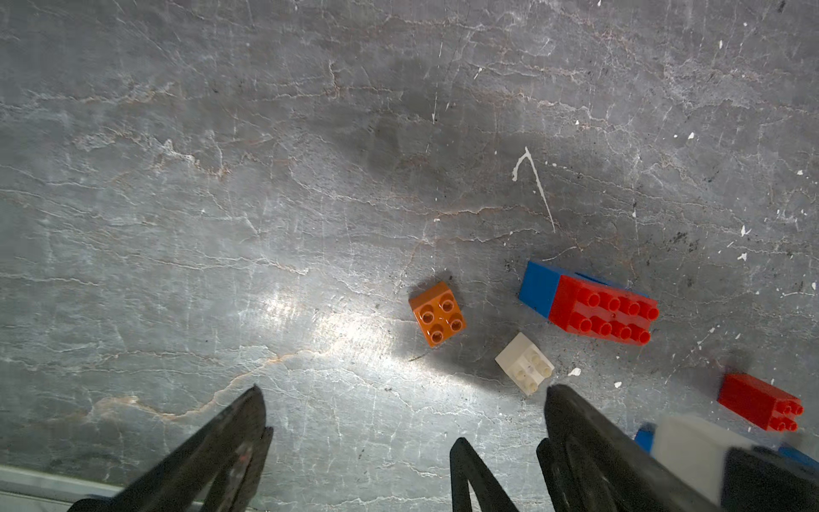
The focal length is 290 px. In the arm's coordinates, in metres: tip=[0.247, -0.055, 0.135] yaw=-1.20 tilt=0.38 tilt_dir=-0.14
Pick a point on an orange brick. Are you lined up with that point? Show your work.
Orange brick: at (436, 310)
Going straight down, the gripper lands at: (377, 293)
Error right in the picture ≈ 0.041 m
Error up in the picture ≈ -0.008 m
Picture right, in the arm's axes = (cos(yaw), sin(yaw)) = (cos(-1.20), sin(-1.20)) = (0.362, -0.932)
Picture up, in the arm's axes = (-sin(yaw), cos(yaw)) = (0.932, 0.362)
Move = error right * picture right + error up * picture up = 0.041 * (0.362, -0.932) + (-0.008) * (0.932, 0.362) = (0.007, -0.041) m
Goal = tip + move = (0.247, -0.055) + (0.007, -0.041) = (0.254, -0.096) m
Distance to move = sqrt(0.007^2 + (-0.041)^2) = 0.042 m
Lined up (within 0.02 m)? 0.042 >= 0.02, so no
